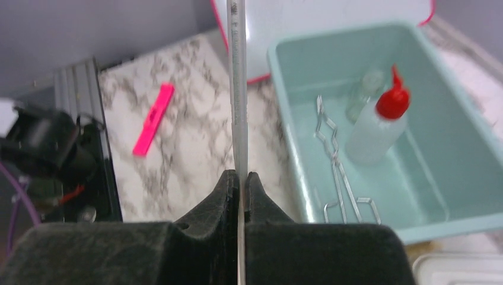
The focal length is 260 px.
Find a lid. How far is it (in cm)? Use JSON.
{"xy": [393, 102], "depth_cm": 29.8}
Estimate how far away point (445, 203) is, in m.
0.329
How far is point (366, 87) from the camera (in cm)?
38.5
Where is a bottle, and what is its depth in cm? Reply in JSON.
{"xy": [381, 123], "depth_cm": 32.3}
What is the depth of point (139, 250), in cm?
3.1
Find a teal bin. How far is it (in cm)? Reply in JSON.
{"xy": [432, 186], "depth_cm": 34.9}
